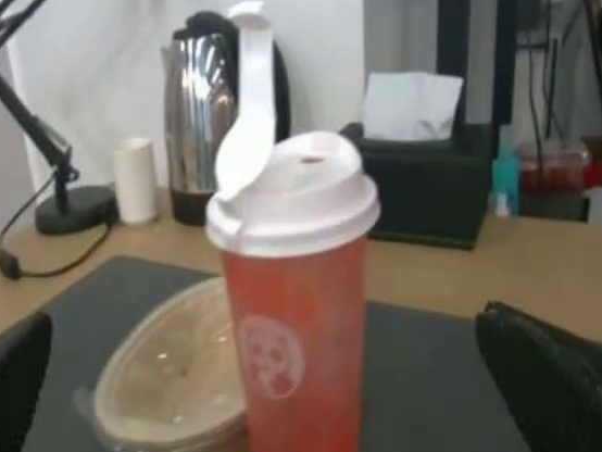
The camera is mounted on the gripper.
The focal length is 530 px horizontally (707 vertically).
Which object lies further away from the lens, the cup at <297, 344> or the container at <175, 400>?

the container

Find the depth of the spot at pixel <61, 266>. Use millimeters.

approx. 722 mm

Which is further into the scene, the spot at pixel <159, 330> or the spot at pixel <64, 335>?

the spot at pixel <64, 335>

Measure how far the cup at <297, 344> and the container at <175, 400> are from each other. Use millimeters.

approx. 206 mm

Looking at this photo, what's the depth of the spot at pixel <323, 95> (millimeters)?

approx. 839 mm

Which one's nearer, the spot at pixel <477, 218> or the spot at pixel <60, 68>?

the spot at pixel <477, 218>

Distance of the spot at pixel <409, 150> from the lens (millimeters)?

approx. 691 mm

